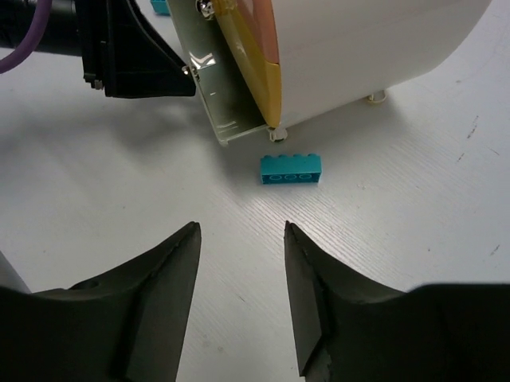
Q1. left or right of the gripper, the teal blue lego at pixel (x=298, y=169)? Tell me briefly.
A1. I'd say right.

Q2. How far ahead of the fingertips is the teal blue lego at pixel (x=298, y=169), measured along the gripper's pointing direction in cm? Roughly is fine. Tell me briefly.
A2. Still 15 centimetres.

